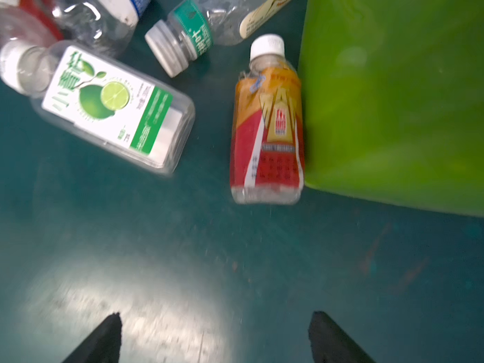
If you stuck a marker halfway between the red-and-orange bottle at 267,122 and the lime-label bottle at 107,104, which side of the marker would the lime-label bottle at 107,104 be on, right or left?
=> left
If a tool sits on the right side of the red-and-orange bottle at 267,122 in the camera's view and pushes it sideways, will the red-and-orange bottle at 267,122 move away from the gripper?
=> no
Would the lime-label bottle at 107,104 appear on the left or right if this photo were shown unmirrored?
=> left
